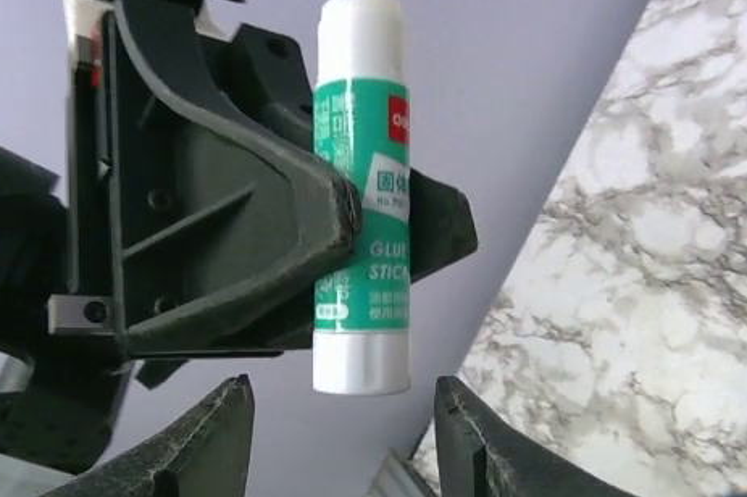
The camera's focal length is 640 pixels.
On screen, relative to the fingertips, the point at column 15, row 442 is lower.
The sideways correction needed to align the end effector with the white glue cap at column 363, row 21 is 0.6 cm right.
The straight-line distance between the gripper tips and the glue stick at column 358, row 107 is 6.5 cm.
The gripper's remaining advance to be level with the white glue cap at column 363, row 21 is 3.6 cm.
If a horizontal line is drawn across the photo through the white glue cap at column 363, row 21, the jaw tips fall below it.
